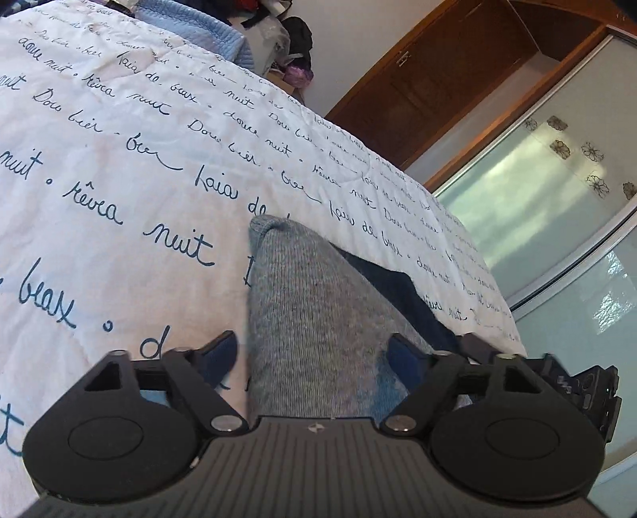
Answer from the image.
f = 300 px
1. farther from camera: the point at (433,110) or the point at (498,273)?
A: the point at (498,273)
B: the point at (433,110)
B: the point at (433,110)
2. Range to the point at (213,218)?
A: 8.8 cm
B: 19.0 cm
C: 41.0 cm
B: 19.0 cm
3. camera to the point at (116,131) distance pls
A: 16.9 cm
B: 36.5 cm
A: 16.9 cm
